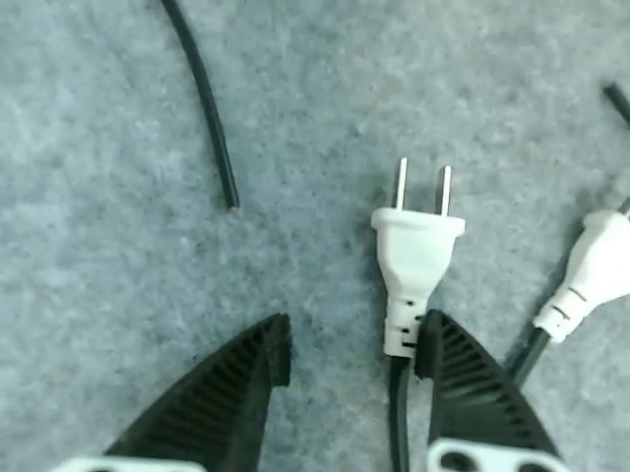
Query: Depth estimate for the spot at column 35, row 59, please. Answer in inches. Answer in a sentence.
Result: The distance between the lens and the spot at column 35, row 59 is 4.6 inches.
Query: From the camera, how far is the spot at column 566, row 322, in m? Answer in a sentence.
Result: The distance from the camera to the spot at column 566, row 322 is 0.126 meters.
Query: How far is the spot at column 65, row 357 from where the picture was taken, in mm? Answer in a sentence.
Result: Seen from the camera, the spot at column 65, row 357 lies at a depth of 109 millimeters.
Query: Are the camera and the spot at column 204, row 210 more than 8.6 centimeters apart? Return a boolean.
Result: True
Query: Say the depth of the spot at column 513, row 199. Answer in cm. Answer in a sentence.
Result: Seen from the camera, the spot at column 513, row 199 lies at a depth of 13.4 centimeters.
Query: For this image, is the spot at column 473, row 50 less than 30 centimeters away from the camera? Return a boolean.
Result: True
